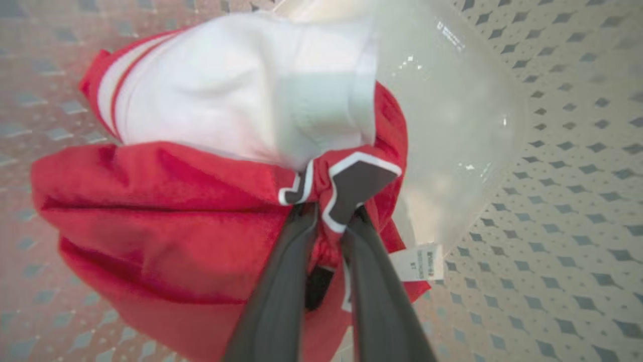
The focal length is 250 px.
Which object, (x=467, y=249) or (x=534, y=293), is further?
(x=467, y=249)

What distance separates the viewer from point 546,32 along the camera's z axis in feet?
0.422

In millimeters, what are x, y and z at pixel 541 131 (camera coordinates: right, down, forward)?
(148, -28, 162)

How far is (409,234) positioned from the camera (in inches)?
7.31

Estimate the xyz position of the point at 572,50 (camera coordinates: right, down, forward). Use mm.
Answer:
(134, -66, 125)

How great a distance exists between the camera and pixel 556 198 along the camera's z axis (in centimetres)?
14.4

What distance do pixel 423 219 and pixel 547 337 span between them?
0.301 feet

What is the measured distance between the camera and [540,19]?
12.6 cm

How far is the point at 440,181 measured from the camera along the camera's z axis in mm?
181

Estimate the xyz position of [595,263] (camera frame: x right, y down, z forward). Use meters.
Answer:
(0.132, 0.044, 0.112)

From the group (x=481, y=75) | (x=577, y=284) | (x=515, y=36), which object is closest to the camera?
(x=577, y=284)

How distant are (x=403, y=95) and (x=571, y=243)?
128mm

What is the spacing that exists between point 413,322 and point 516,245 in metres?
0.139

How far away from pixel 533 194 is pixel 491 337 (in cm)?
9.3

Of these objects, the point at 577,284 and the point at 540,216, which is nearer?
the point at 577,284

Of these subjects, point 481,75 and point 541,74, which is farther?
point 481,75

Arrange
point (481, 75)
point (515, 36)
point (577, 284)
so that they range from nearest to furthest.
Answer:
point (577, 284) → point (515, 36) → point (481, 75)

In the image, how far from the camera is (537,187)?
0.158 metres

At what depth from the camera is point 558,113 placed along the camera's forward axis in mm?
149

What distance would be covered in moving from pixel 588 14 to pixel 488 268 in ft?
0.481

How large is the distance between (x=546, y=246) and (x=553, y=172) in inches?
1.97

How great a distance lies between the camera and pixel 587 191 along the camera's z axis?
5.19 inches

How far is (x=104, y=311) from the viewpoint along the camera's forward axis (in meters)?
0.107
